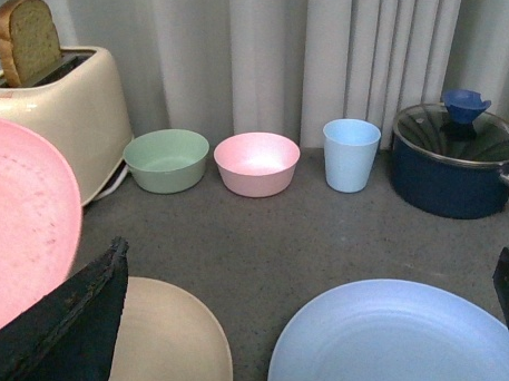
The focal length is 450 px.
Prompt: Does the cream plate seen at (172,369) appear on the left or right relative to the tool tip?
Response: Left

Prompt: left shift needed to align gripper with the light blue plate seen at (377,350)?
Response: No

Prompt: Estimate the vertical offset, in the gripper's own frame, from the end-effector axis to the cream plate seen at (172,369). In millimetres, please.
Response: 264 millimetres down

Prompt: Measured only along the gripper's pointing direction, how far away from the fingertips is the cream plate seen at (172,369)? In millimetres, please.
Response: 154 millimetres

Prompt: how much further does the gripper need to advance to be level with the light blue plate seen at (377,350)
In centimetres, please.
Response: 17.8 centimetres

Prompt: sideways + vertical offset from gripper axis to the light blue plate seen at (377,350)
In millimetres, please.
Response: 84 millimetres right, 271 millimetres down

